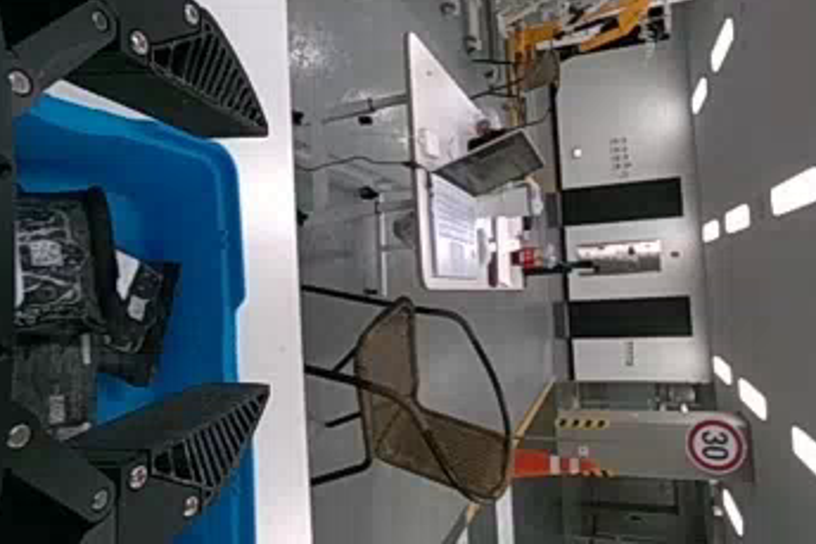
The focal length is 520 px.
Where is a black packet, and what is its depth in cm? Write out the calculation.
Pixel: (69, 305)
Edges: (67, 193), (67, 333)
Span in the image = 333 - 193 = 140 px
Physical span ≈ 8.2 cm
Distance from the camera = focal length × physical span / span in the image = 520 × 8.2 / 140 = 30.5 cm
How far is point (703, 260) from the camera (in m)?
7.096
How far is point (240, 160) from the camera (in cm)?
51.2
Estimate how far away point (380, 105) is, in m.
1.303
